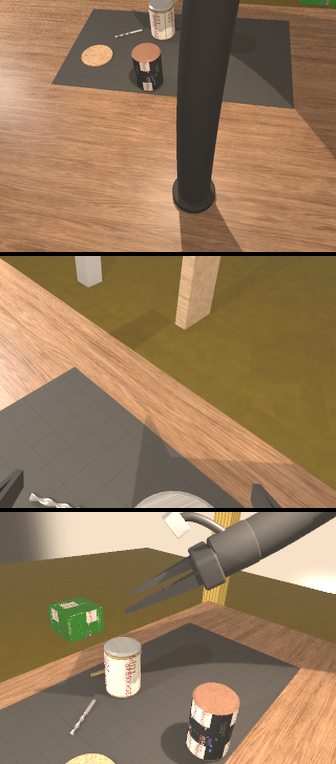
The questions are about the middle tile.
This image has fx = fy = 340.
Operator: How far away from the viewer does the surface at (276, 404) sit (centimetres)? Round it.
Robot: 156 centimetres or so.
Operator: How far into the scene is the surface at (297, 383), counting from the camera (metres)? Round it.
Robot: It's about 1.66 metres away.
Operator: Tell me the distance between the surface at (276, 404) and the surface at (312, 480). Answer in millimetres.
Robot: Best guess: 1222 millimetres.
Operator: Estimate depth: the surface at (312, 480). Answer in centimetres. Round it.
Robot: Roughly 38 centimetres.
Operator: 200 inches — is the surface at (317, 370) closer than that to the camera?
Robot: Yes.
